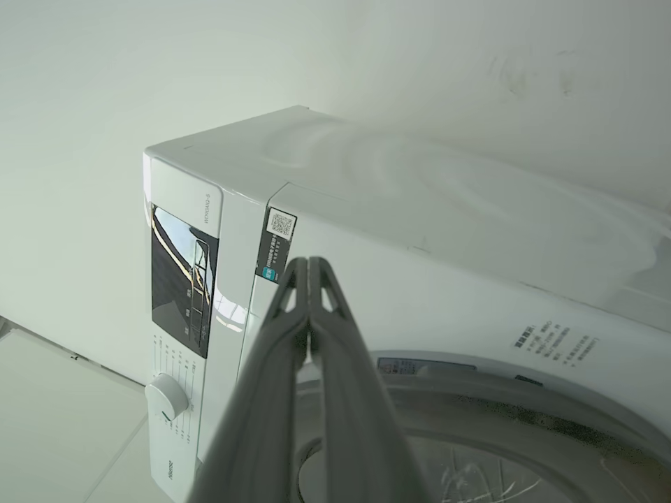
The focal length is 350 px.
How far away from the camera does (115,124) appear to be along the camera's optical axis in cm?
96.6

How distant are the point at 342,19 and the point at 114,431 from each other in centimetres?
176.5

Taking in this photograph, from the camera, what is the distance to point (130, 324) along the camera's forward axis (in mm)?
1369

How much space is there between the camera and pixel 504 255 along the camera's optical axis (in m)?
0.295

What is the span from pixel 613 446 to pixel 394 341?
0.559 ft

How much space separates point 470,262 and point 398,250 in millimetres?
55

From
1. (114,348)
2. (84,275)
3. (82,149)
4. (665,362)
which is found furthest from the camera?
(114,348)

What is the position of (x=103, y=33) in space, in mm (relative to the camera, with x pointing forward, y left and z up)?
(851, 623, 591)

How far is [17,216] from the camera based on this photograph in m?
1.241

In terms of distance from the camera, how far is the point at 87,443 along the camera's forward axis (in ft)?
4.409

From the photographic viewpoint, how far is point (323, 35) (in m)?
0.748

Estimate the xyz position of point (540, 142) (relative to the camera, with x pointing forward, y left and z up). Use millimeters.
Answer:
(754, -427, 228)

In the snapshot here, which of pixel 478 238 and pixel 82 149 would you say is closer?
pixel 478 238

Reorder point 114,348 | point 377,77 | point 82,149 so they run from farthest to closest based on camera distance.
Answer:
point 114,348, point 82,149, point 377,77

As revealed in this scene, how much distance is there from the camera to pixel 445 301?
0.267 metres

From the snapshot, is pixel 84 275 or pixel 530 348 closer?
pixel 530 348

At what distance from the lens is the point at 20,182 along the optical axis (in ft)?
3.801

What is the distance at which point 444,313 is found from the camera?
0.272 meters

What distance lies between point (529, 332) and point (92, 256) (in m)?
1.448

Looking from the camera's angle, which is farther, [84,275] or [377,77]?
[84,275]

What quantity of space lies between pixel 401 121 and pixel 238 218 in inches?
24.49

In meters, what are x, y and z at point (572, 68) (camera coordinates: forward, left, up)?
(0.686, -0.455, 0.352)

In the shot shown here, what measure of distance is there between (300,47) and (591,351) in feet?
2.568
